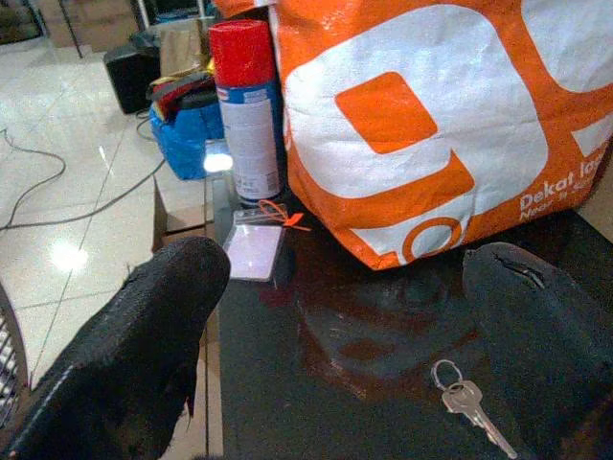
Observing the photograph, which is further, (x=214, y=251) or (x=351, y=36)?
(x=351, y=36)

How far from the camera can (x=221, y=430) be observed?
281 mm

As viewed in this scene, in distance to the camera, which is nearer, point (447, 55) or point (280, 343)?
point (447, 55)

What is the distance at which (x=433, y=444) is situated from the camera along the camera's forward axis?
258mm

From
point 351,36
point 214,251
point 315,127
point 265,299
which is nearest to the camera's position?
point 214,251

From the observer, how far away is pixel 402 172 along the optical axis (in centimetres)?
30.7

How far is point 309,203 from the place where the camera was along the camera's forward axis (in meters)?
0.40

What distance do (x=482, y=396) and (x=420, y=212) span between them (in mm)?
147

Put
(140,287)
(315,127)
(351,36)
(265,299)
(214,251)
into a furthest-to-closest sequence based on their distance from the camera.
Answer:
(265,299) > (315,127) > (351,36) > (214,251) > (140,287)

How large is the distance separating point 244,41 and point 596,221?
1.272 feet

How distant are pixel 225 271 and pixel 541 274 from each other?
73 mm

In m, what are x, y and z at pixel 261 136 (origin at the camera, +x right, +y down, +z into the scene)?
(-0.052, -0.102, 0.415)

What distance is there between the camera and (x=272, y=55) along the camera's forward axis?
378mm

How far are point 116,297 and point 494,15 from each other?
0.910 ft

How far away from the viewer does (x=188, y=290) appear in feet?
0.26

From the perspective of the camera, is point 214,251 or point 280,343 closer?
point 214,251

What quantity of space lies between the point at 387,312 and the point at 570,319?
28.3 cm

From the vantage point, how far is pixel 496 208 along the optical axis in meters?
0.35

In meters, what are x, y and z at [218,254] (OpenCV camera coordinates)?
(-0.024, 0.006, 0.100)

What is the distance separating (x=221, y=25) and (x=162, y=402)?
1.289 ft

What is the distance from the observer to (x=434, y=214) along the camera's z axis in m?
0.33

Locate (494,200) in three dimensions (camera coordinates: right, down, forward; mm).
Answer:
(161, -28, 339)

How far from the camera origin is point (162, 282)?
7.3 cm
